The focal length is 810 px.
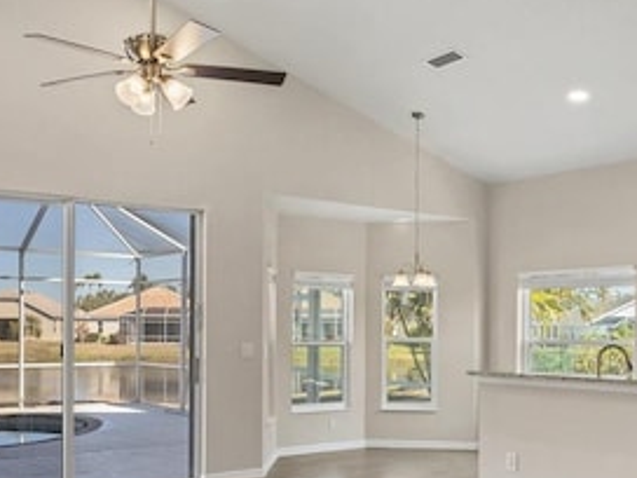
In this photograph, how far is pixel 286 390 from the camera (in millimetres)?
8476

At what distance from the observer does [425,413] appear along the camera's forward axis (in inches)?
357

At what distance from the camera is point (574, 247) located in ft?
28.2

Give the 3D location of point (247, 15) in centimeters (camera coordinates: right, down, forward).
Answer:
(-60, -177, 675)

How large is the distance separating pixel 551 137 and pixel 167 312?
3898 millimetres

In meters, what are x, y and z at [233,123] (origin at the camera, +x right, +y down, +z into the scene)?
(-0.75, -0.98, 7.07)

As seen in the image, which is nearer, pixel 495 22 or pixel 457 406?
pixel 495 22

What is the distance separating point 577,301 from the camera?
28.5 feet

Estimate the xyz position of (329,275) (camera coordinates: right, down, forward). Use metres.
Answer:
(0.10, 0.41, 8.97)

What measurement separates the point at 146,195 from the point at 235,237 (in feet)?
2.93

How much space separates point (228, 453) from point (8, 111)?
129 inches

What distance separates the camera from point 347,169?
26.2ft

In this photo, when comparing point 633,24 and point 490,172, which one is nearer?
point 633,24

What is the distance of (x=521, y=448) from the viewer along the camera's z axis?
562 cm

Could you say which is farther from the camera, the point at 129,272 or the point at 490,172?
the point at 490,172

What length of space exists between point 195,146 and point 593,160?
3968 mm

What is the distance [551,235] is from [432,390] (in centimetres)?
206

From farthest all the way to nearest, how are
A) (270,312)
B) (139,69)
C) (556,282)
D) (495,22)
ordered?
(556,282) → (270,312) → (495,22) → (139,69)

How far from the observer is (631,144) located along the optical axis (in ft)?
25.7

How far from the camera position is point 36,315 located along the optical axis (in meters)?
6.01

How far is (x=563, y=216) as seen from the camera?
8.75 m

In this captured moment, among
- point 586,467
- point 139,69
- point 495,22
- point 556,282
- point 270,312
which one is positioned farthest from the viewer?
point 556,282

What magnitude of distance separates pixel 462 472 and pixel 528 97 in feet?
11.1
